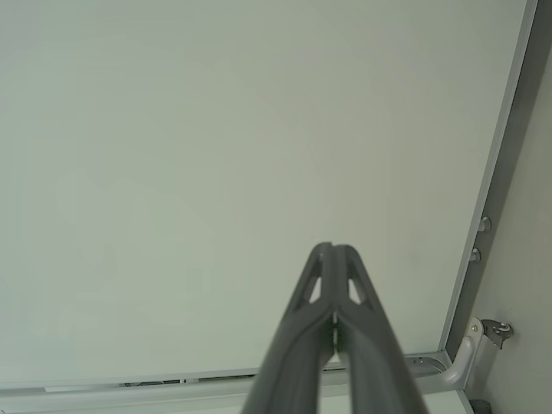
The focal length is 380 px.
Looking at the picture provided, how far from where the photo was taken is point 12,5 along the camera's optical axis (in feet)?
2.115

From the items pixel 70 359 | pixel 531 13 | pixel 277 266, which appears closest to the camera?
pixel 531 13

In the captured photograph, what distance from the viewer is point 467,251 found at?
84.0 cm

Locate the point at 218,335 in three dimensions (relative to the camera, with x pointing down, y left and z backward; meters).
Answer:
(0.330, 0.147, -0.956)

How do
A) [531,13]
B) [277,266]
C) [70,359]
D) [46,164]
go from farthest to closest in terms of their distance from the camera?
1. [70,359]
2. [277,266]
3. [46,164]
4. [531,13]

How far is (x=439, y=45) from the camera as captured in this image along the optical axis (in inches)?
25.68

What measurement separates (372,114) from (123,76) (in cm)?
43.8

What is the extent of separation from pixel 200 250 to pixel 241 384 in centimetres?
38.3

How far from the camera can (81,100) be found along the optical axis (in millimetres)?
706

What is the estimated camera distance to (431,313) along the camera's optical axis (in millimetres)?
938

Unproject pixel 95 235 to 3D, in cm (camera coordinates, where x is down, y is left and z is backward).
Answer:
(6.2, 37.5, -82.8)

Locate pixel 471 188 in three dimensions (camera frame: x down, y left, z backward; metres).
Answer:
(-0.044, -0.420, -0.769)

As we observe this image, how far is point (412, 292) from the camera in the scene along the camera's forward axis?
90.3 cm

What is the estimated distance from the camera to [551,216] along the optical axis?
659 millimetres

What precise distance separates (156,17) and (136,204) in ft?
1.113

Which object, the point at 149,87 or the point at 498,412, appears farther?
the point at 498,412

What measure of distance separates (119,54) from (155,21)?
0.081m

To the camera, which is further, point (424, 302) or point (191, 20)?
point (424, 302)

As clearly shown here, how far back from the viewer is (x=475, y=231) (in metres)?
0.816

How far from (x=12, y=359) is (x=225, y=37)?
0.972m

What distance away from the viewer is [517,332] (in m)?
0.750

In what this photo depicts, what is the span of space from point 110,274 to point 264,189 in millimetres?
406

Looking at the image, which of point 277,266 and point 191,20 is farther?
point 277,266
